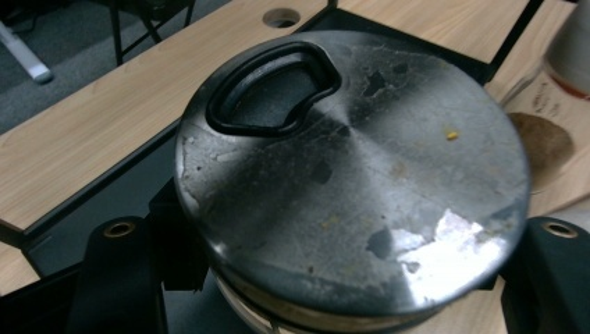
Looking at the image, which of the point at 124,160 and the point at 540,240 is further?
the point at 124,160

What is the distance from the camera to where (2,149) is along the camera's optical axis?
0.881ft

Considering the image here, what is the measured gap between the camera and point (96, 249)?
0.070 m

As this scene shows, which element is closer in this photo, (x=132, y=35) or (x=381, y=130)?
(x=381, y=130)

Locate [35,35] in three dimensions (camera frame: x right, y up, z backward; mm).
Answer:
(-1395, 709, -1613)

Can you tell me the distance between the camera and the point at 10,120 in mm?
1249

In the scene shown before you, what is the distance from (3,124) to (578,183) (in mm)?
1751

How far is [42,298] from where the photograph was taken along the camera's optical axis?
7.1 centimetres

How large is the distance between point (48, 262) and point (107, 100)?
0.166 metres

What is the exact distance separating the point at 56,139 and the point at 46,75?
4.942 feet

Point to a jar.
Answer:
(351, 174)

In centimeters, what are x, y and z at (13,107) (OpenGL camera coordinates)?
(-121.3, 25.6, -129.1)

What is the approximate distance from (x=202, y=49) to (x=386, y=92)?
331mm

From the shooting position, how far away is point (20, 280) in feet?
0.671

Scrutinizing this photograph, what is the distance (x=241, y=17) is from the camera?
40.2cm

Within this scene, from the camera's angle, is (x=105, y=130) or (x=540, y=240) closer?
(x=540, y=240)

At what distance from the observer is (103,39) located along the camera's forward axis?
157.9 cm

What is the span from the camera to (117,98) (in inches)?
12.16
